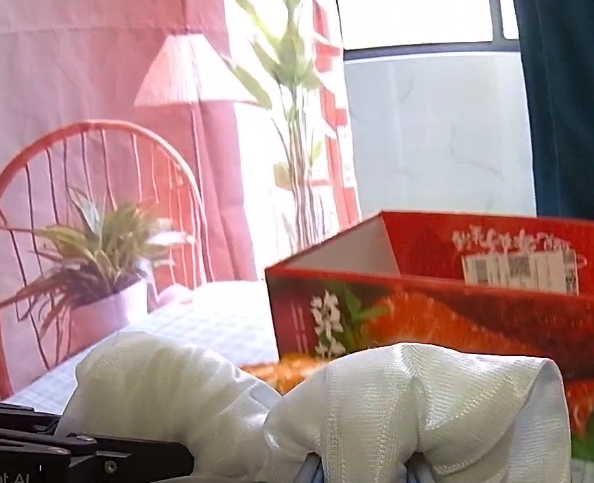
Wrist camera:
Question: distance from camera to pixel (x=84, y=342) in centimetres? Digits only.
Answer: 69.2

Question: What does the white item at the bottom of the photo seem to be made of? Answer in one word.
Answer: Fabric

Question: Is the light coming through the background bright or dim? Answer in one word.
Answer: Bright

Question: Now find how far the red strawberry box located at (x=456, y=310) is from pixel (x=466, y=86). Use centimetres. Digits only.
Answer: 194.4

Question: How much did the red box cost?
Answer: The photo doesn't show what the red box cost, so I can't tell.

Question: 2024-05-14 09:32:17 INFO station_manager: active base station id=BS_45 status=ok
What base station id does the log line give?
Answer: The log line gives the base station id as BS_45.

